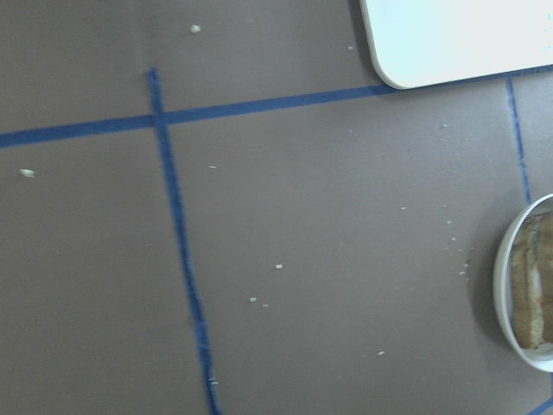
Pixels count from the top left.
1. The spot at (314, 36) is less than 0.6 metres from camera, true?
Yes.
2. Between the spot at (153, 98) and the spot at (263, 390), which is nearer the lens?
The spot at (153, 98).
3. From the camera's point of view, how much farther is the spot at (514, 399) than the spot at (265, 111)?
Approx. 0.122 metres.
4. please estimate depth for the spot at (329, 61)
Approx. 0.308 metres.
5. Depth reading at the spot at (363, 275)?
Approx. 0.327 metres.
